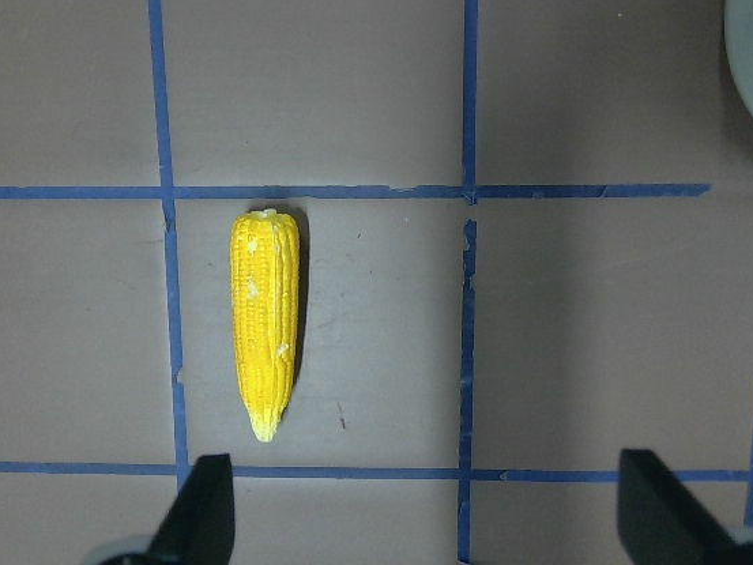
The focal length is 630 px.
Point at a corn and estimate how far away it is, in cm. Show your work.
Position in the image: (267, 321)
Edge pixels: (265, 210), (265, 441)
Span in pixels = 441 - 210 = 231 px
Actual span ≈ 18.8 cm
Depth = focal length * actual span / span in pixels = 630 * 18.8 / 231 = 51.3 cm
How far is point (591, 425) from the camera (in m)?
0.53
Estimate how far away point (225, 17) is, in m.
0.48
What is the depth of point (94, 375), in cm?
53.7
